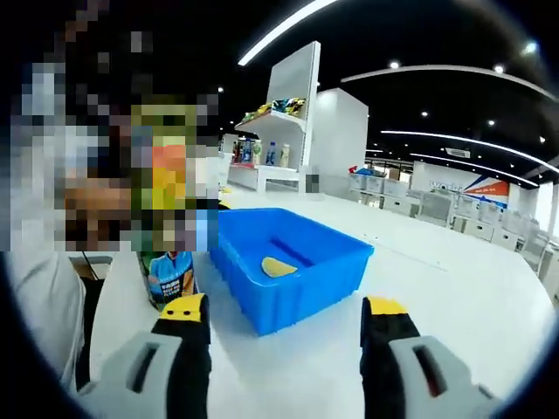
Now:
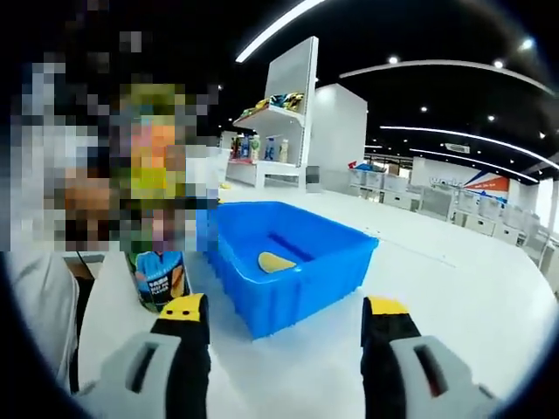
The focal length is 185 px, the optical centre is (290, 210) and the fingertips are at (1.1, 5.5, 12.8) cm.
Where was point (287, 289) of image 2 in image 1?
[289, 292]
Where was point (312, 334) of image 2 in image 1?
[312, 333]
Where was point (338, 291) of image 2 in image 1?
[336, 295]
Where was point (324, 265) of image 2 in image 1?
[323, 271]
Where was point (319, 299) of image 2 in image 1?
[318, 301]
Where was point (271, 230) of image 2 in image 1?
[273, 235]
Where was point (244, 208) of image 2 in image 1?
[248, 214]
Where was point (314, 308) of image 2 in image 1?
[313, 309]
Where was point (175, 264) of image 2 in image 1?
[187, 268]
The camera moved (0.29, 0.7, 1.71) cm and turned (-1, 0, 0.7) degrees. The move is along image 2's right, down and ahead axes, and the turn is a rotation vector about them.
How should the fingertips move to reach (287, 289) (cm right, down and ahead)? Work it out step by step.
Match in image 1: (289, 292)
Lens distortion: small
Without the rotation = (289, 292) rotated by (1, 0, -0.7) degrees = (290, 288)
Shift in x = 290 - 287 = 3 px, too small to triangulate
Depth by eye ≈ 12.8 cm
Right of the camera ≈ -0.2 cm
Down from the camera ≈ 5.9 cm
Offset = (right, down, depth) - fingertips = (-0.2, 5.9, 12.8) - (1.1, 5.5, 12.8) = (-1.3, 0.4, 0.0) cm
If I closed now, would that point be between the fingertips? yes
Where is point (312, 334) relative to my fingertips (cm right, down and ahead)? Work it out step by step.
Match in image 1: (312, 333)
Lens distortion: too large to triangulate
Depth by eye ≈ 14.6 cm
Right of the camera ≈ 2.1 cm
Down from the camera ≈ 11.9 cm
Offset = (right, down, depth) - fingertips = (2.1, 11.9, 14.6) - (1.1, 5.5, 12.8) = (1.0, 6.4, 1.8) cm
If I closed now, would that point be between the fingertips? no
